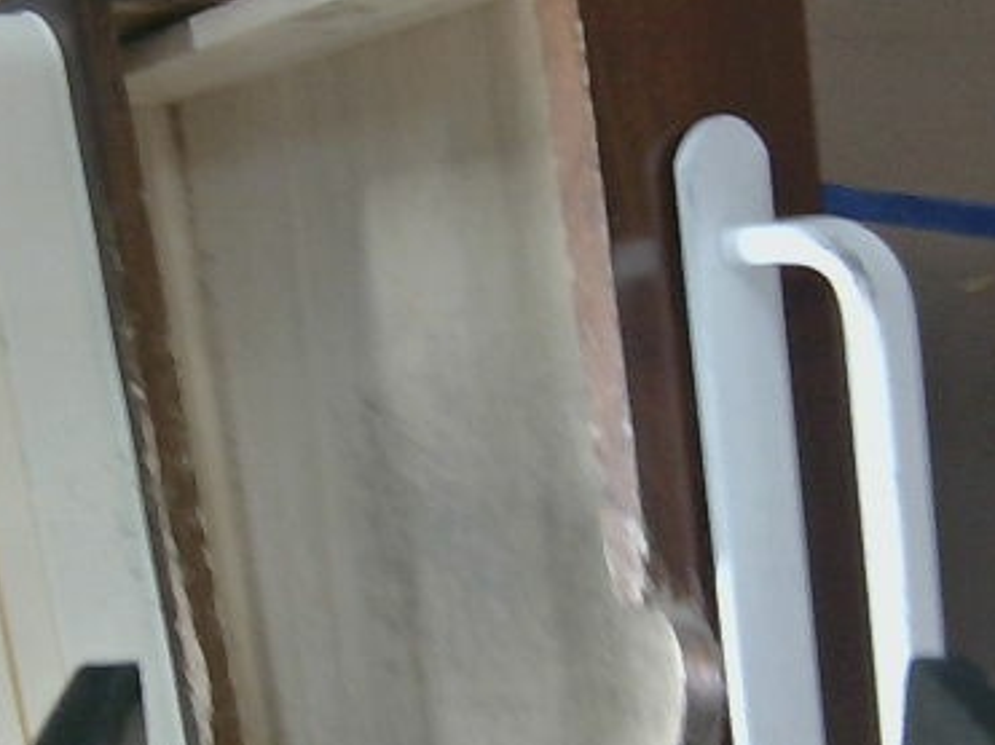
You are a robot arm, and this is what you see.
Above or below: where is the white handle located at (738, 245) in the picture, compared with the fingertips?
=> Above
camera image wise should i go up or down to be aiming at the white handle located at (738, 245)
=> up
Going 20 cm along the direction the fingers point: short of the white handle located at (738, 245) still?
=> Nope
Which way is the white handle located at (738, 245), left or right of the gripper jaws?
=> right
